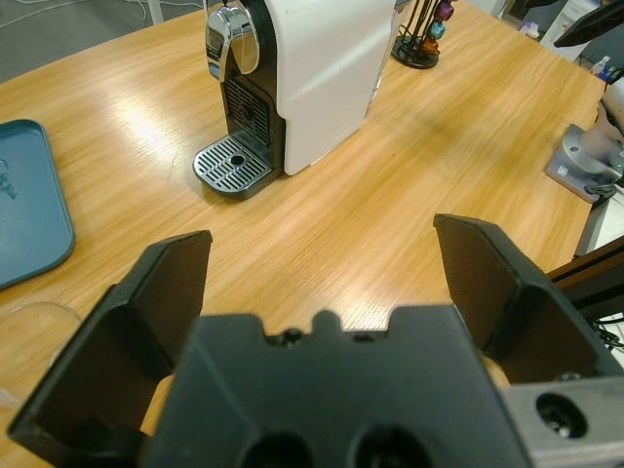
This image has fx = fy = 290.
200 mm wide hole, the drip tray at (x=228, y=166) pass or not

Yes.

